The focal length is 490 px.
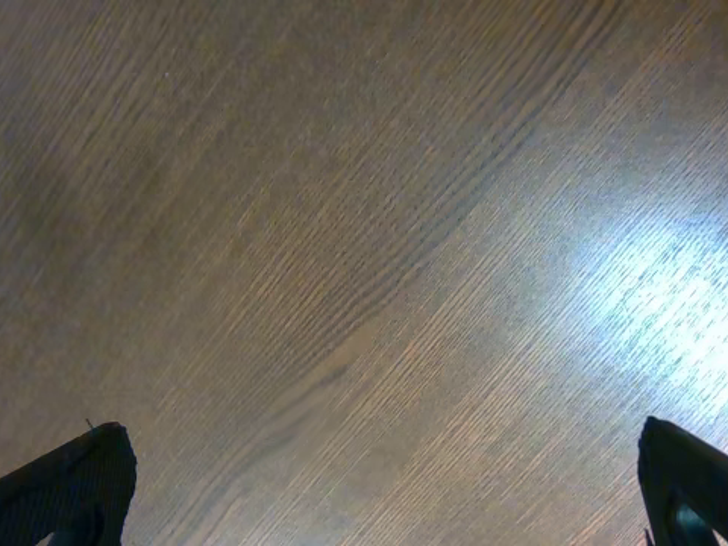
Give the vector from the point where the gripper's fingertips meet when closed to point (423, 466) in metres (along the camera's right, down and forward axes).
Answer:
(0.036, 0.082, 0.201)

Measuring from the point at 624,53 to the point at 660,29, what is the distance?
0.074ft

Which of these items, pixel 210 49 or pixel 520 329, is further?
pixel 520 329

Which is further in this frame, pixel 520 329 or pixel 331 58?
pixel 520 329

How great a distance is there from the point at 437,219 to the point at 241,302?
119mm

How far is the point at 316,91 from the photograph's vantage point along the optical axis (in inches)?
10.20

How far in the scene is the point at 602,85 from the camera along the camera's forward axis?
261 millimetres

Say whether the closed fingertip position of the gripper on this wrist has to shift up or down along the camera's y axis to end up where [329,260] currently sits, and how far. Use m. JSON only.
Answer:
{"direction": "up", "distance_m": 0.042}

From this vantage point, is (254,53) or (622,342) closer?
(254,53)

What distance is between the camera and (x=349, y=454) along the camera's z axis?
293 mm

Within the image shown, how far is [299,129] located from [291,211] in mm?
44

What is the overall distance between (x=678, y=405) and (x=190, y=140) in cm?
32.2

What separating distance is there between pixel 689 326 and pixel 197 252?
286 millimetres

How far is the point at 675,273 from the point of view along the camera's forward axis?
0.279 metres

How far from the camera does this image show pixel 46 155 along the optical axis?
263 millimetres

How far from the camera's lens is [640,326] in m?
0.284

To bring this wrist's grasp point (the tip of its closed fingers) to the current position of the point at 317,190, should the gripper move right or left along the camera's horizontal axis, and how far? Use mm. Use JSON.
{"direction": "left", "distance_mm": 25}

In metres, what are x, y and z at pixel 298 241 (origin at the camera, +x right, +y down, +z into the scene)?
(-0.036, -0.017, 0.272)

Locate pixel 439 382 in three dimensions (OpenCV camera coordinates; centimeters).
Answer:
(4.4, 6.4, 28.7)

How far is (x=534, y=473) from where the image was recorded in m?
0.298

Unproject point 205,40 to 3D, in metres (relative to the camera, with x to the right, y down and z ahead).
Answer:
(-0.082, -0.121, 0.254)

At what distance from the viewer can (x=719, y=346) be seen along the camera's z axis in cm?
28.7

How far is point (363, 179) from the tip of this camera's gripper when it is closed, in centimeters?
19.2

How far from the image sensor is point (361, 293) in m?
0.277

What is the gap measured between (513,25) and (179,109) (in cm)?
18.1
